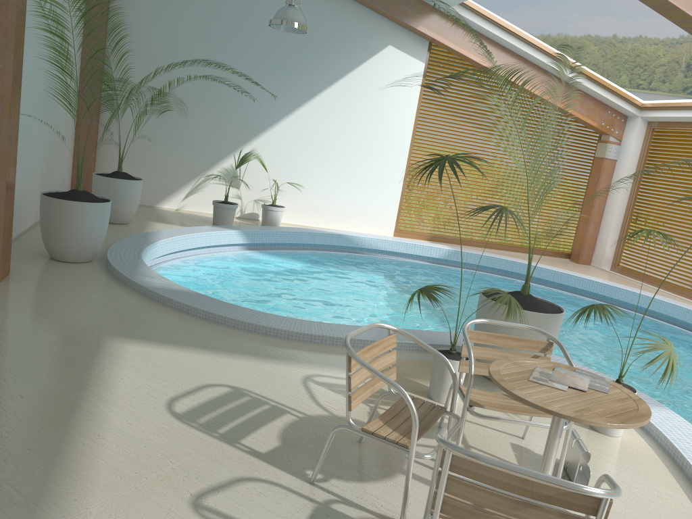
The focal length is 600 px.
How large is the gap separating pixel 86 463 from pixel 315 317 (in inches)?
150

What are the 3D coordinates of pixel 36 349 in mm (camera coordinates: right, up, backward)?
(-2002, -579, -3873)

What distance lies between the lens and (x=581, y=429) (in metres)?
4.08

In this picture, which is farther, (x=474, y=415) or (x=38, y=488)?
(x=474, y=415)

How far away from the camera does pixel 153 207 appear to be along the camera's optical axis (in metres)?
10.3

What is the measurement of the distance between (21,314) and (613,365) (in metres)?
5.79

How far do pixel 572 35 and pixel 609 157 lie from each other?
21.3 feet

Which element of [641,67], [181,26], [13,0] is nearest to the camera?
[13,0]

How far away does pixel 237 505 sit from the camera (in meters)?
2.63

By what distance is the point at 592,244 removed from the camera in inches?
486

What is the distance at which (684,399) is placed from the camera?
587 cm

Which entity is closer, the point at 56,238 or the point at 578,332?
the point at 56,238

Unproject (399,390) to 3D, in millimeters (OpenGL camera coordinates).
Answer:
(231, -568, -2605)

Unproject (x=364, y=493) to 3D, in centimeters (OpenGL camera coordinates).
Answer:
(9, -113, -289)

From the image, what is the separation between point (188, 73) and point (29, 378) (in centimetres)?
757

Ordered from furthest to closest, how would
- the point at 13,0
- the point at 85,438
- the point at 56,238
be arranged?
1. the point at 56,238
2. the point at 13,0
3. the point at 85,438

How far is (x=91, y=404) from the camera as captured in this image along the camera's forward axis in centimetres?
329

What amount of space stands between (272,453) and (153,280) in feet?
9.80

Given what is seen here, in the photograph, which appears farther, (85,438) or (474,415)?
(474,415)

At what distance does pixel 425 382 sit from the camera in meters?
4.44

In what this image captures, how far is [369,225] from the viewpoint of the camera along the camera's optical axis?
448 inches

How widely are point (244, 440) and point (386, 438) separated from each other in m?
0.89

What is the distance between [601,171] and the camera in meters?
12.0
